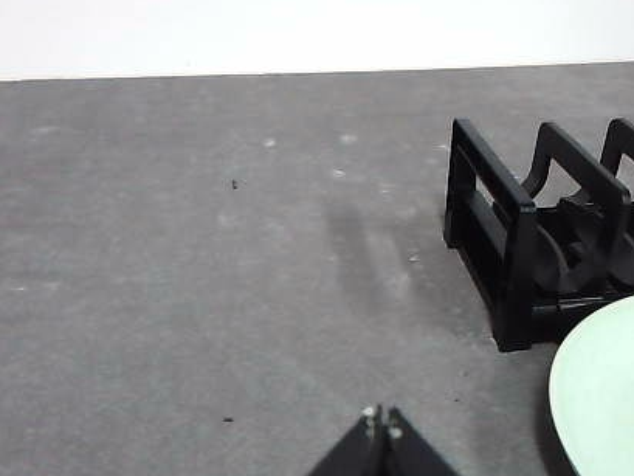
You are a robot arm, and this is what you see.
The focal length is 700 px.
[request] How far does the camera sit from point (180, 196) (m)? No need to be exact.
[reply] Looks like 0.50 m.
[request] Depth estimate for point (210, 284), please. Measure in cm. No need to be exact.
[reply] About 40 cm from the camera.
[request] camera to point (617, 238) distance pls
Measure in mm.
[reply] Its depth is about 324 mm.
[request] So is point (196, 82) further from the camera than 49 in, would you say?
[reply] no
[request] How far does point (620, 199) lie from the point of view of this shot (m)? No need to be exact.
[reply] Depth: 0.32 m.
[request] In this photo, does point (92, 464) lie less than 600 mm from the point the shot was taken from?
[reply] yes
